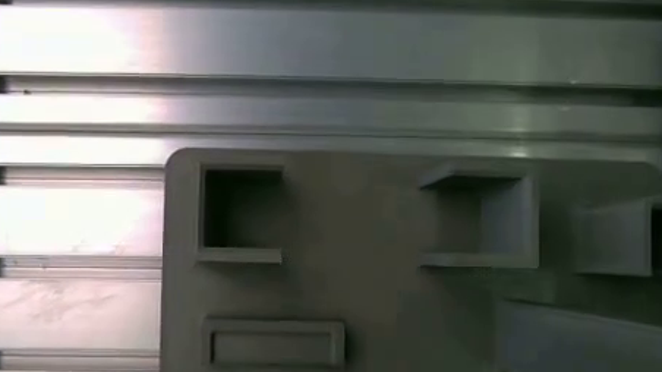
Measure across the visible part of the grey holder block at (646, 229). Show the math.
True size ≈ 2.9 cm
Opposite edges: (646, 198), (646, 276)
Apparent size = 276 − 198 = 78 px
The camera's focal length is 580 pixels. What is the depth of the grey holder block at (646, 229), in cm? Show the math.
Depth = focal length × true size / apparent size = 580 × 2.9 / 78 = 21.6 cm
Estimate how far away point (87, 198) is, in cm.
25.3
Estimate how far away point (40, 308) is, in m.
0.250
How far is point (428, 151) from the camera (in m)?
0.258
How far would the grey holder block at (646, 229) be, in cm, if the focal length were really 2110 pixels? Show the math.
Depth = focal length × true size / apparent size = 2110 × 2.9 / 78 = 78.4 cm
